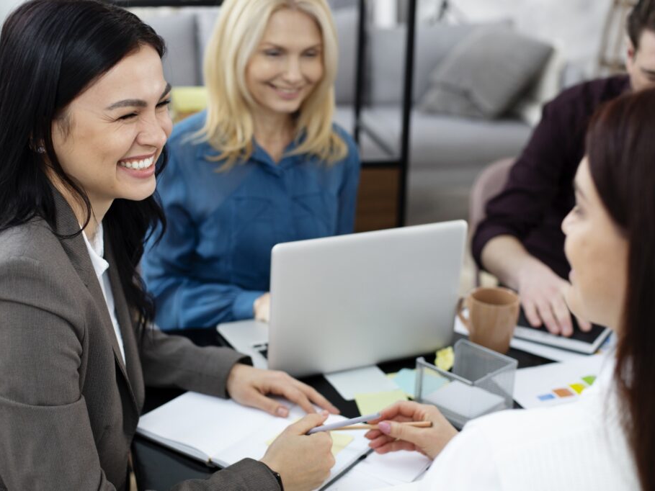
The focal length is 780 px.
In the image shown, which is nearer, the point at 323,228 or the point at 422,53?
the point at 323,228

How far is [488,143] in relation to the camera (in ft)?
15.0

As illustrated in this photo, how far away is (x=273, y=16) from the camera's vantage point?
1.90 m

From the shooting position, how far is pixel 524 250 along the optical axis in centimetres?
200

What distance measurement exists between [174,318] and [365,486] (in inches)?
33.1

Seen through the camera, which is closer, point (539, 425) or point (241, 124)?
point (539, 425)

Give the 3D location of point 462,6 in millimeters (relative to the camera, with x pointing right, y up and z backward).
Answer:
(941, 1674, -5433)

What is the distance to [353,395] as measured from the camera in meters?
1.38

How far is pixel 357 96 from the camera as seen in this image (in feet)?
10.6

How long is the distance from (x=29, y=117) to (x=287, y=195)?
3.31 feet

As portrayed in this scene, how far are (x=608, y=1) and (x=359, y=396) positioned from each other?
4.40 metres

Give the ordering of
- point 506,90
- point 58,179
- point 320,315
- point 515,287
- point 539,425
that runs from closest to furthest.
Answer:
point 539,425 < point 58,179 < point 320,315 < point 515,287 < point 506,90

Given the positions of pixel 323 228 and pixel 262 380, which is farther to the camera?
pixel 323 228

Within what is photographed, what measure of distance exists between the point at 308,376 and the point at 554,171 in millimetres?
1094

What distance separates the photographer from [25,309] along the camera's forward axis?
3.19 ft

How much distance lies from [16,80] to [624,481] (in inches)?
35.9

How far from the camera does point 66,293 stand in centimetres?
102

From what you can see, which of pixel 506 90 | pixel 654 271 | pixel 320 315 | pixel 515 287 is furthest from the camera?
pixel 506 90

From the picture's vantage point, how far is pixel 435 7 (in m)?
5.41

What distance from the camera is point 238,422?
1.31 m

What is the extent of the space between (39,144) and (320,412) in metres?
0.62

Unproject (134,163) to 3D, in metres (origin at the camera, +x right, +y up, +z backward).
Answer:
(-0.31, 0.13, -1.23)

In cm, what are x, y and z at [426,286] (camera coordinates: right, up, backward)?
(18, -8, -144)
